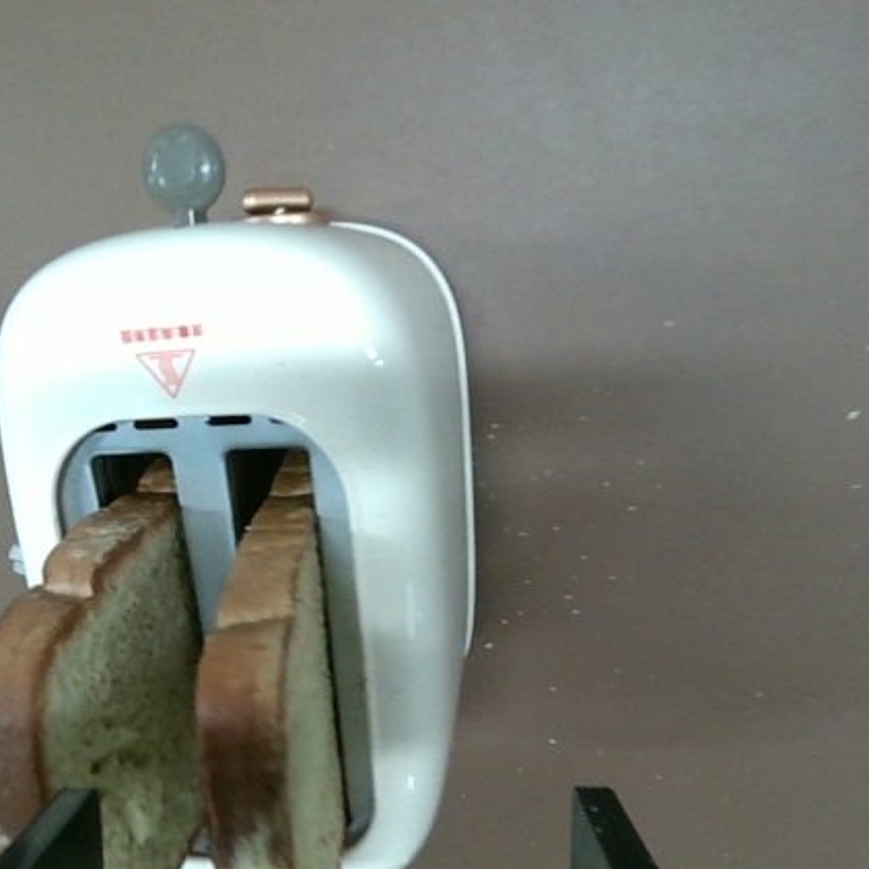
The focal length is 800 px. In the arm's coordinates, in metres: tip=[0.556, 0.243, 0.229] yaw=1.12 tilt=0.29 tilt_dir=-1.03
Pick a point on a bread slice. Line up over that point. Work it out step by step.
Bread slice: at (83, 701)
Going straight down, the gripper lands at: (393, 635)
Gap right in the image ≈ -0.068 m
Gap up in the image ≈ 0.005 m (measured in the arm's xy plane; from this camera angle, the point appears below the landing spot)
Image right, in the arm's axes = (cos(yaw), sin(yaw)) = (cos(1.12), sin(1.12)) = (0.436, 0.900)
Image up, in the arm's axes = (-sin(yaw), cos(yaw)) = (-0.900, 0.436)
Move = gap right × image right + gap up × image up = -0.068 × (0.436, 0.900) + 0.005 × (-0.900, 0.436) = (-0.034, -0.059) m
New position = tip + move = (0.556, 0.243) + (-0.034, -0.059) = (0.522, 0.184) m
Length of the move = √((-0.034)² + (-0.059)²) = 0.068 m
Lined up before the move (within 0.02 m)? 0.068 ≥ 0.02, so no
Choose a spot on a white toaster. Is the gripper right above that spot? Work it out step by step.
White toaster: at (206, 344)
Going straight down, the gripper lands at: (393, 635)
Gap right in the image ≈ -0.049 m
Gap up in the image ≈ 0.084 m
Image right, in the arm's axes = (cos(yaw), sin(yaw)) = (cos(1.12), sin(1.12)) = (0.436, 0.900)
Image up, in the arm's axes = (-sin(yaw), cos(yaw)) = (-0.900, 0.436)
Move = gap right × image right + gap up × image up = -0.049 × (0.436, 0.900) + 0.084 × (-0.900, 0.436) = (-0.097, -0.007) m
New position = tip + move = (0.556, 0.243) + (-0.097, -0.007) = (0.459, 0.236) m
Length of the move = √((-0.097)² + (-0.007)²) = 0.097 m
Lined up (within 0.02 m)? 0.097 ≥ 0.02, so no
